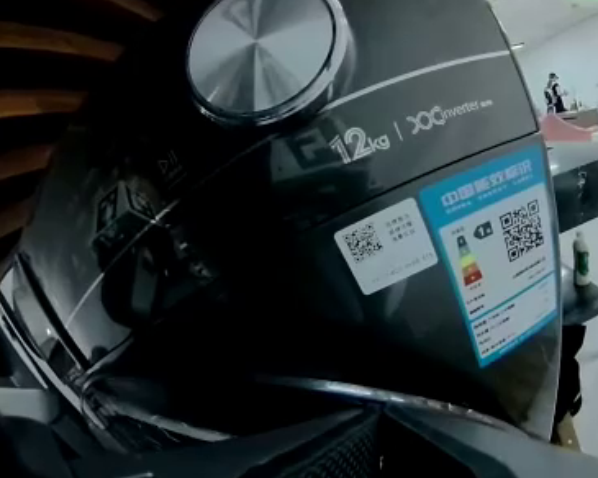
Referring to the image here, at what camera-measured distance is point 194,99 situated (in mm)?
96

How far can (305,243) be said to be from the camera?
11.2 cm

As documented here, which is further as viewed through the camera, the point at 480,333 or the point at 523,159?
the point at 480,333

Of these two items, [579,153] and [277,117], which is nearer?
[277,117]

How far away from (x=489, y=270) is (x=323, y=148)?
0.097m

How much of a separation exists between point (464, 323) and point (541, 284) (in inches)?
2.08

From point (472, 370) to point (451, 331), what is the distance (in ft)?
0.126

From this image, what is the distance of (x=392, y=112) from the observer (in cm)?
9.3

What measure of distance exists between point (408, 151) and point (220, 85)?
77 mm

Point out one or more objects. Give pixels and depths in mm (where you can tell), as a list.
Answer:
- label stickers [485, 257]: 95 mm
- silver dial [264, 48]

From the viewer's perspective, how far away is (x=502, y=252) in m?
0.093

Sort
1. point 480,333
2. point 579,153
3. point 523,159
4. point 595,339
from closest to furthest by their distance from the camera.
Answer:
point 523,159 → point 480,333 → point 579,153 → point 595,339

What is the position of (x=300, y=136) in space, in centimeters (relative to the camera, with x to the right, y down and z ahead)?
(-0.1, -4.2, 10.3)

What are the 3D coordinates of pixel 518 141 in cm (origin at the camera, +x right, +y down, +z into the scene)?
(9.3, -5.0, 8.2)

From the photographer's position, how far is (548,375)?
102 millimetres

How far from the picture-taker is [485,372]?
108 mm

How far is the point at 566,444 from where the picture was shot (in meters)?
0.176

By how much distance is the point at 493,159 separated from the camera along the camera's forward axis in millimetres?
86
